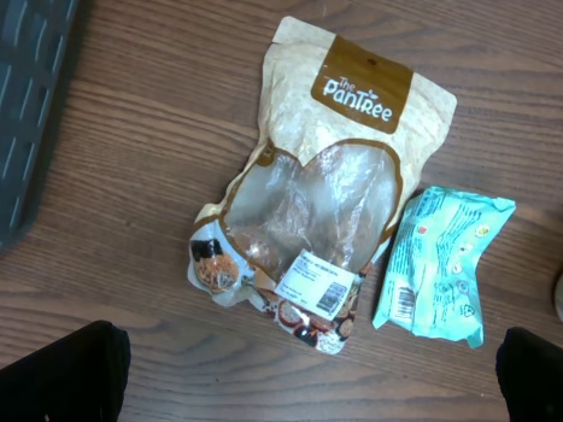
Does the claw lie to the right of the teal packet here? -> no
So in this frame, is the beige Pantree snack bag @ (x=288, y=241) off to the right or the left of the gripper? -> left
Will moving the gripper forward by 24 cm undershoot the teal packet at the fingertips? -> no
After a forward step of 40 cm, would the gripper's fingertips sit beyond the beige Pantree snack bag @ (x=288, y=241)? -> yes
